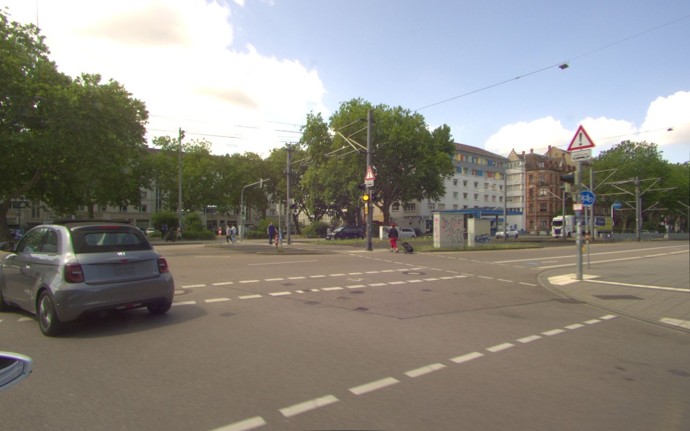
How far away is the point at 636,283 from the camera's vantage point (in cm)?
999

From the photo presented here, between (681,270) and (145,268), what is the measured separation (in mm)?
17606

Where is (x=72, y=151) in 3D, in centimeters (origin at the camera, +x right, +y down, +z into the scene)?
(-2438, -610, 3154)

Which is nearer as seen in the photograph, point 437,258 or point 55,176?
point 437,258

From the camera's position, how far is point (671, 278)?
1078cm

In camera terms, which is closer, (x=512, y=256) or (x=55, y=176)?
(x=512, y=256)

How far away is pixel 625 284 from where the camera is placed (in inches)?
391

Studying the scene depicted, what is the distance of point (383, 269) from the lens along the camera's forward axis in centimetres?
1265

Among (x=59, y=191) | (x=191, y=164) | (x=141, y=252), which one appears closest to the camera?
(x=141, y=252)

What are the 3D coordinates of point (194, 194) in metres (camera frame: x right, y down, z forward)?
(-26.88, -4.66, 62.78)

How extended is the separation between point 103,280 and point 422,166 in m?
46.4

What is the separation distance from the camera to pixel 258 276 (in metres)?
10.3

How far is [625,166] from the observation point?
74.8 m

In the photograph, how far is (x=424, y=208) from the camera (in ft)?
244

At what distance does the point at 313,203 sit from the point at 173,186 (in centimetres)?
2492

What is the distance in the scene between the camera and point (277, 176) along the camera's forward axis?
7020cm

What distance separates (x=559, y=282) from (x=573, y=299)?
232 centimetres

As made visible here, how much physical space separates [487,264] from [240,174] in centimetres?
6249

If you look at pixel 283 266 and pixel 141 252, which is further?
pixel 283 266

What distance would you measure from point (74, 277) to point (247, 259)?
10.1m

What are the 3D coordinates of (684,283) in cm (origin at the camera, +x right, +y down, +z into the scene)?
(938, 165, 978)

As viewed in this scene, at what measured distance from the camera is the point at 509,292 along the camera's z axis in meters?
8.85

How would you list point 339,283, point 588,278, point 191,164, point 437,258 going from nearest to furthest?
point 339,283 < point 588,278 < point 437,258 < point 191,164
